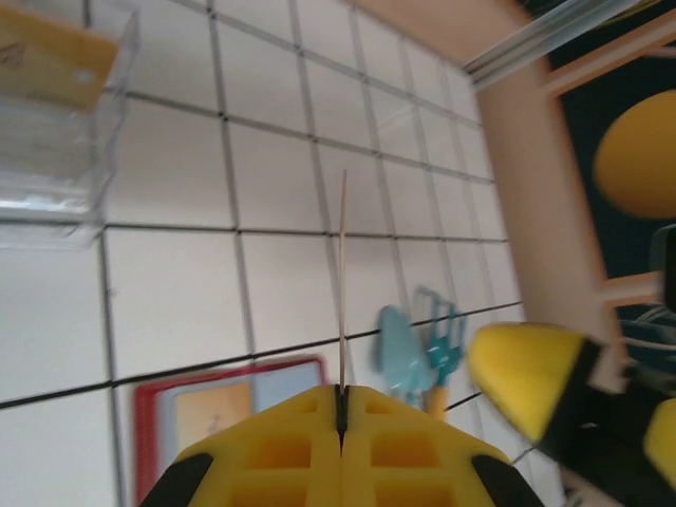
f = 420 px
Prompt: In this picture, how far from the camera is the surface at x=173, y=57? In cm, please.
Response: 33.1 cm

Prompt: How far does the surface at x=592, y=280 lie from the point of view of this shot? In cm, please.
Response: 64.5 cm

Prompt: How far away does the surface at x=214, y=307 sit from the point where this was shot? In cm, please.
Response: 30.9 cm

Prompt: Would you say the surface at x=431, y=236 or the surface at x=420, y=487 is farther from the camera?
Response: the surface at x=431, y=236

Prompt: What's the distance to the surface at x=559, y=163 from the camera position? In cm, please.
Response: 68.0 cm

